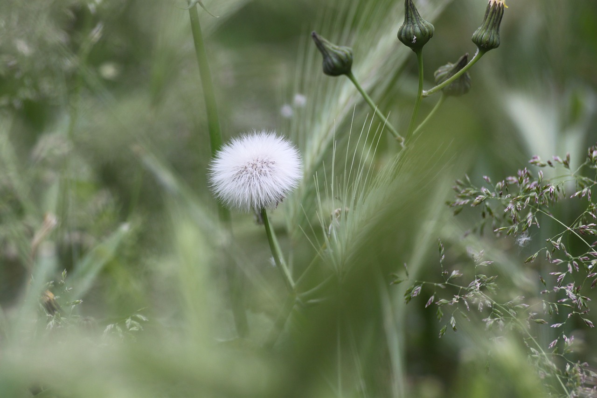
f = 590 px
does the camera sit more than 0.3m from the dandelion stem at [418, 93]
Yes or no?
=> no
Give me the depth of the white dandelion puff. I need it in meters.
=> 0.177
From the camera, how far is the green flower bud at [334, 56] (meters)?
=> 0.187
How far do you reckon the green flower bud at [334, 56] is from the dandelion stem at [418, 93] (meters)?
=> 0.031
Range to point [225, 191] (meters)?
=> 0.177
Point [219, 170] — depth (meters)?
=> 0.180
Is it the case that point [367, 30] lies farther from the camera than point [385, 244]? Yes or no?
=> yes
